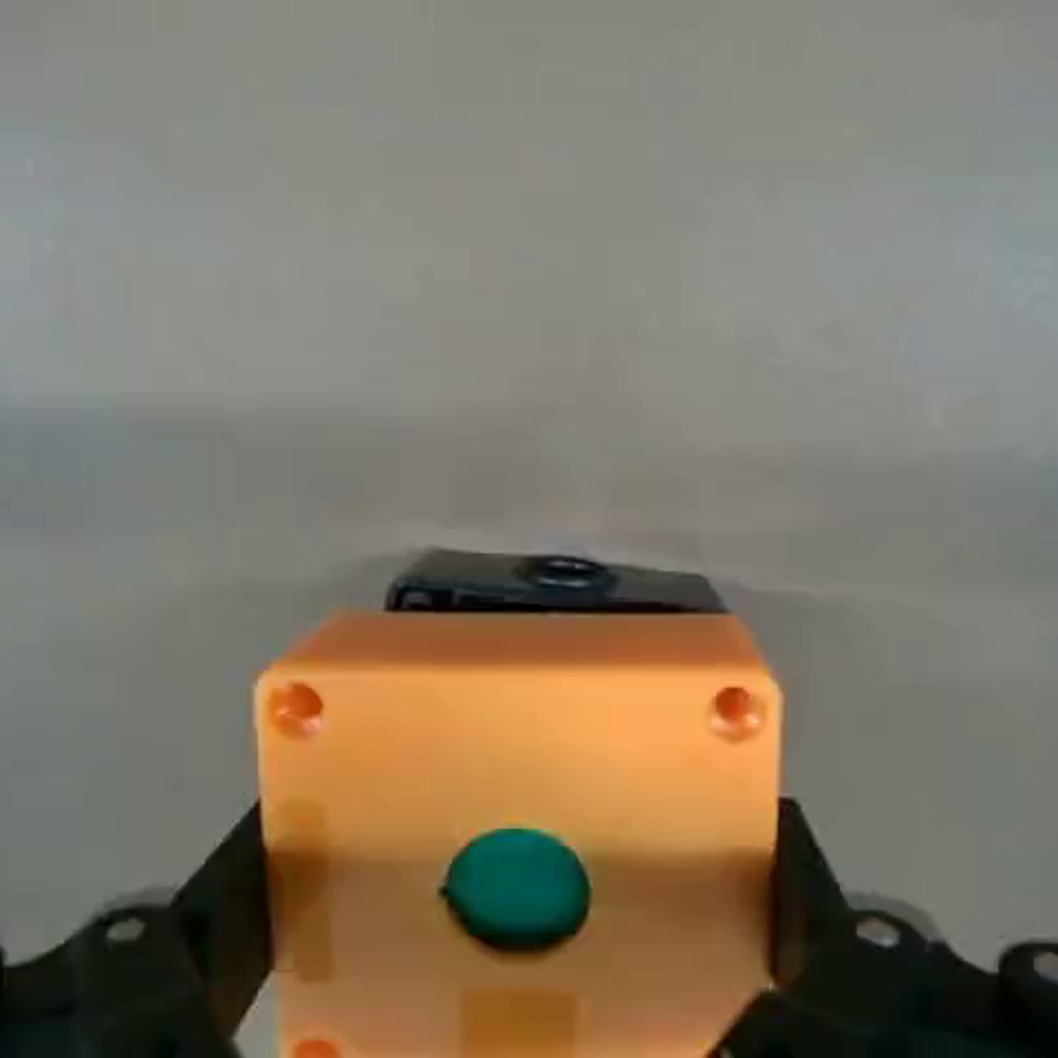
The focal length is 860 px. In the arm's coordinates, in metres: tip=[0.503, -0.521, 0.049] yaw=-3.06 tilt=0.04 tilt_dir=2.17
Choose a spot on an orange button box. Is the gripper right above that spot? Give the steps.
Orange button box: at (514, 739)
Going straight down, the gripper lands at: (533, 818)
Error right in the image ~ -0.001 m
Error up in the image ~ 0.028 m
Image right, in the arm's axes = (cos(yaw), sin(yaw)) = (cos(-3.06), sin(-3.06)) = (-0.997, -0.082)
Image up, in the arm's axes = (-sin(yaw), cos(yaw)) = (0.082, -0.997)
Move = error right * image right + error up * image up = -0.001 * (-0.997, -0.082) + 0.028 * (0.082, -0.997) = (0.003, -0.028) m
New position = tip + move = (0.503, -0.521) + (0.003, -0.028) = (0.506, -0.549) m
Length of the move = sqrt(0.003**2 + (-0.028)**2) = 0.028 m
Lined up (within 0.02 m)? 0.028 >= 0.02, so no
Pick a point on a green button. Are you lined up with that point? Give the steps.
Green button: at (514, 889)
Going straight down, the gripper lands at: (533, 818)
Error right in the image ~ -0.001 m
Error up in the image ~ 0.005 m (measured in the arm's xy plane; from this camera angle, the point appears below the landing spot)
Image right, in the arm's axes = (cos(yaw), sin(yaw)) = (cos(-3.06), sin(-3.06)) = (-0.997, -0.082)
Image up, in the arm's axes = (-sin(yaw), cos(yaw)) = (0.082, -0.997)
Move = error right * image right + error up * image up = -0.001 * (-0.997, -0.082) + 0.005 * (0.082, -0.997) = (0.001, -0.005) m
New position = tip + move = (0.503, -0.521) + (0.001, -0.005) = (0.504, -0.526) m
Length of the move = sqrt(0.001**2 + (-0.005)**2) = 0.005 m
Lined up (within 0.02 m)? 0.005 < 0.02, so yes
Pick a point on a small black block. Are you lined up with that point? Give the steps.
Small black block: at (556, 583)
Going straight down, the gripper lands at: (533, 818)
Error right in the image ~ 0.004 m
Error up in the image ~ 0.037 m
Image right, in the arm's axes = (cos(yaw), sin(yaw)) = (cos(-3.06), sin(-3.06)) = (-0.997, -0.082)
Image up, in the arm's axes = (-sin(yaw), cos(yaw)) = (0.082, -0.997)
Move = error right * image right + error up * image up = 0.004 * (-0.997, -0.082) + 0.037 * (0.082, -0.997) = (-0.001, -0.037) m
New position = tip + move = (0.503, -0.521) + (-0.001, -0.037) = (0.502, -0.558) m
Length of the move = sqrt((-0.001)**2 + (-0.037)**2) = 0.037 m
Lined up (within 0.02 m)? 0.037 >= 0.02, so no
